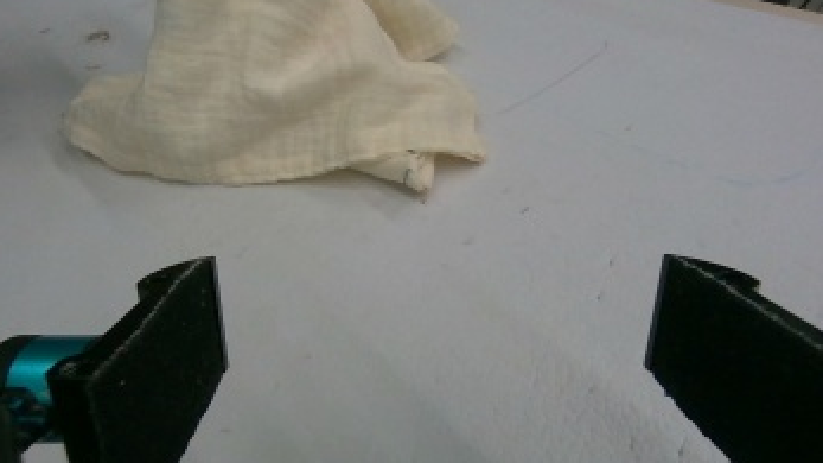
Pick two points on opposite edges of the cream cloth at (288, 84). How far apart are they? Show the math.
True size: about 20.1 cm
Endpoints: (88, 84), (458, 84)
Apparent size = 458 - 88 = 370 px
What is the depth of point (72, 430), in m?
0.062
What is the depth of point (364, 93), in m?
0.242
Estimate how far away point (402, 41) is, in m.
0.307
